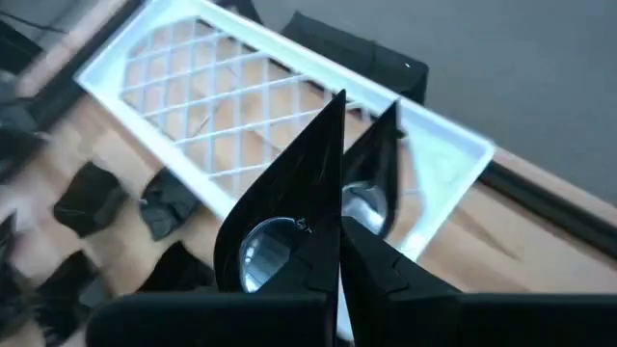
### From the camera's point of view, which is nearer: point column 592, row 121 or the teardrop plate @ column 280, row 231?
The teardrop plate @ column 280, row 231.

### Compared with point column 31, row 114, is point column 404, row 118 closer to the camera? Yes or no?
Yes.

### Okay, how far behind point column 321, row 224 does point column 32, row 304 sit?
Approximately 28.7 centimeters.

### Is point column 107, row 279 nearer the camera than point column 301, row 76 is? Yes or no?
No.

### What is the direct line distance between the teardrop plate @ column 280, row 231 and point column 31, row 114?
Approximately 61.3 centimeters.

